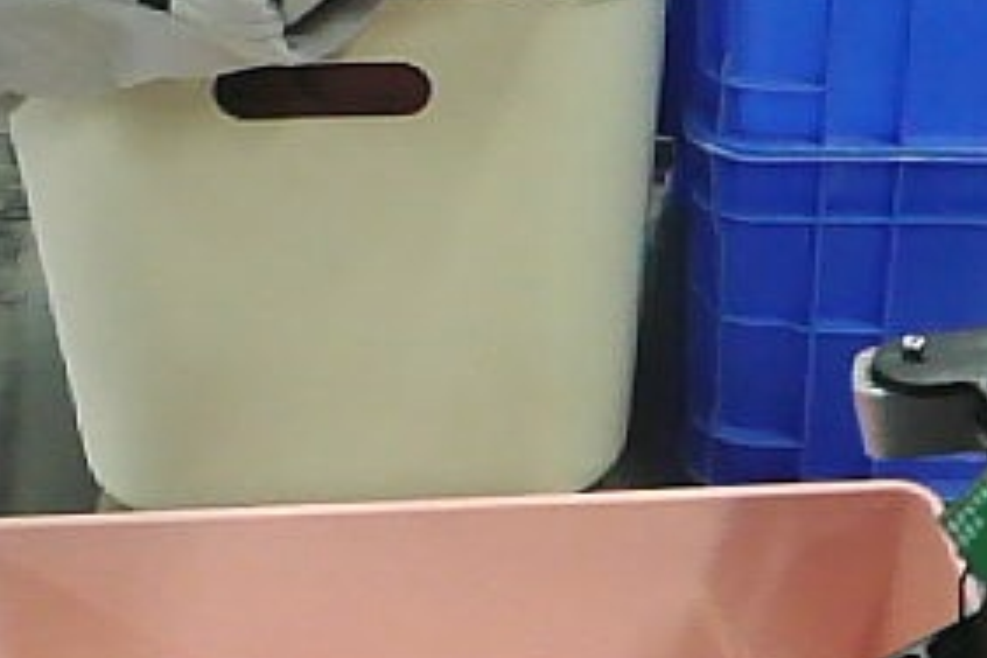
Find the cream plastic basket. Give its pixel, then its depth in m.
(397, 257), 0.650 m
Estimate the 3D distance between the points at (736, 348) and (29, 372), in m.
0.354
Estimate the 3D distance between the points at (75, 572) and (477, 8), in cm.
23.2
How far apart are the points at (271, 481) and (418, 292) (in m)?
0.105
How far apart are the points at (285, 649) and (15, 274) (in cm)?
40.9
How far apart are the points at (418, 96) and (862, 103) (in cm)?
16.5
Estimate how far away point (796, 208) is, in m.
0.661
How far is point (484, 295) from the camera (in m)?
0.659
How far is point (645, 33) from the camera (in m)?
0.634
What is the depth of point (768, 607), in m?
0.575
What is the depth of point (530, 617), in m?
0.571
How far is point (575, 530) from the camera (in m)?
0.560
